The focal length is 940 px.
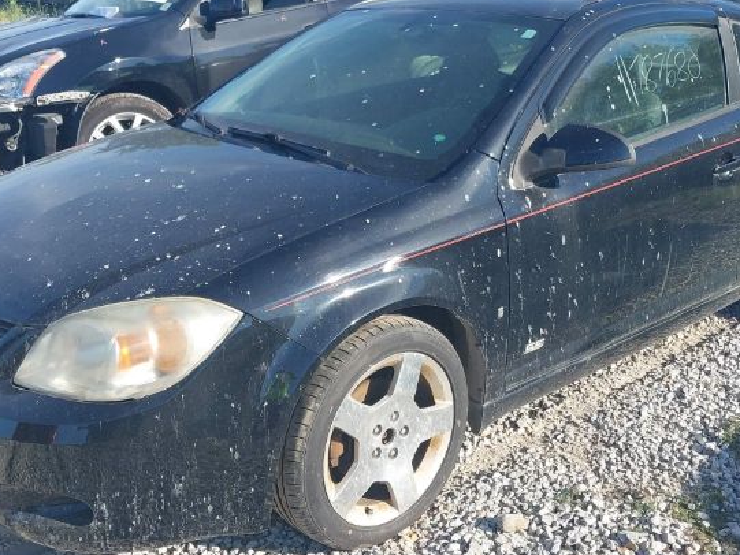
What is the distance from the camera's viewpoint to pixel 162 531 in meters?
2.68

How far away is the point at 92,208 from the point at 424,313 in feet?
3.83

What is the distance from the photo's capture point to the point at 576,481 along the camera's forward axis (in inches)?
134

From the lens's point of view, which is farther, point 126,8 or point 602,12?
point 126,8

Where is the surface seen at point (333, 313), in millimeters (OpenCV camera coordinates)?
(-108, 105, 2728)

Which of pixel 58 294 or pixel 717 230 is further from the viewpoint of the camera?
pixel 717 230

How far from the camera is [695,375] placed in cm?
423

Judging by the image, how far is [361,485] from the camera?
9.63 feet

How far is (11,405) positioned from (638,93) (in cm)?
257

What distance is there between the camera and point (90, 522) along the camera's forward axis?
2612 millimetres

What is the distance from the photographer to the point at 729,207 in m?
3.98

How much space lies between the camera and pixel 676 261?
12.5 ft

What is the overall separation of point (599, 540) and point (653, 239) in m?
1.21

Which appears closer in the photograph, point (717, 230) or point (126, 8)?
point (717, 230)

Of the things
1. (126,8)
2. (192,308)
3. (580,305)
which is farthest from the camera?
(126,8)

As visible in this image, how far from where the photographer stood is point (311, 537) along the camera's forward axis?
9.58ft

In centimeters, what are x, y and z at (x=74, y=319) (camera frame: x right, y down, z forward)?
(-82, 12, 260)

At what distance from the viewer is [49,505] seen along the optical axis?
2.63 m

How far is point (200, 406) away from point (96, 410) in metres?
0.28

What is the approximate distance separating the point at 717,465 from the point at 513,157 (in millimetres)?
1406

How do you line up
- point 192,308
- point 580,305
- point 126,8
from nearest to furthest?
point 192,308 → point 580,305 → point 126,8

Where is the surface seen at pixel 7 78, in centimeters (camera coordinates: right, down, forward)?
(-242, -133, 621)

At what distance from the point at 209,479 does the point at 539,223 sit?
1.41m
